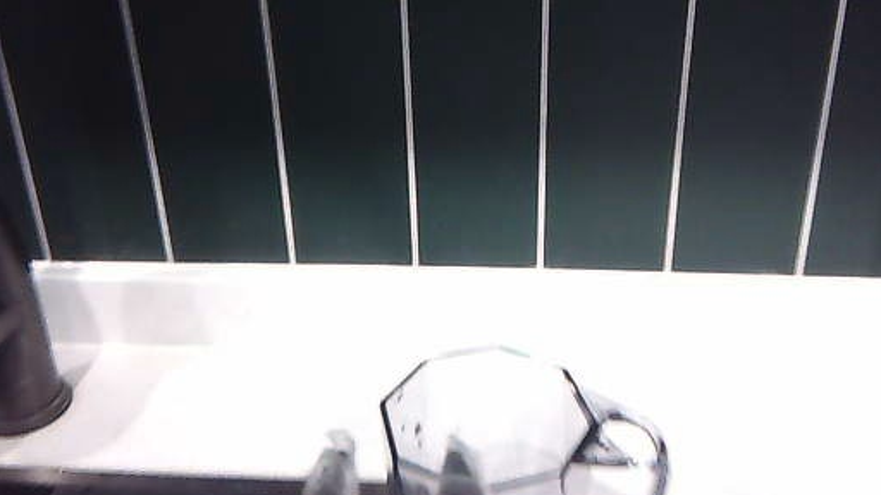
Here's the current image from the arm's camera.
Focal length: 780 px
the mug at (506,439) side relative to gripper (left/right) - right
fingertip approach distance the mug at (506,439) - 131 mm
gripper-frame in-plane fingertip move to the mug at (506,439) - 19 mm to the right and 157 mm down
